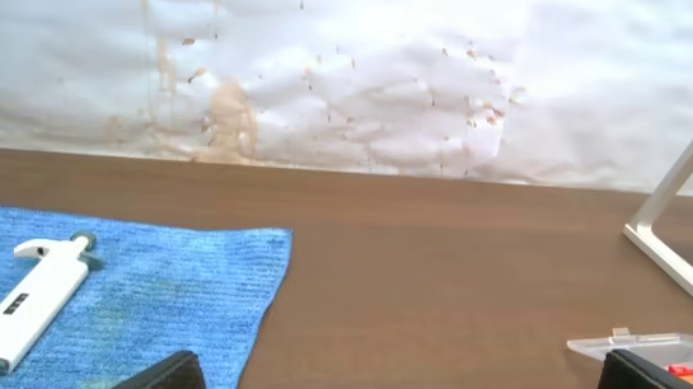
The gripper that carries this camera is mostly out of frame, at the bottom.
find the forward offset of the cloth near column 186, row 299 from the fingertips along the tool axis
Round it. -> 8 inches
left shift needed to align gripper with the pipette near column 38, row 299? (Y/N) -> Y
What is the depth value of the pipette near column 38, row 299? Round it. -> 12 inches
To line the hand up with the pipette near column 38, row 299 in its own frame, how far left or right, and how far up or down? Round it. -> 11 inches left and 4 inches down
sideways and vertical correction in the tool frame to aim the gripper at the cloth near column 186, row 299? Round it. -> 7 inches left and 5 inches down
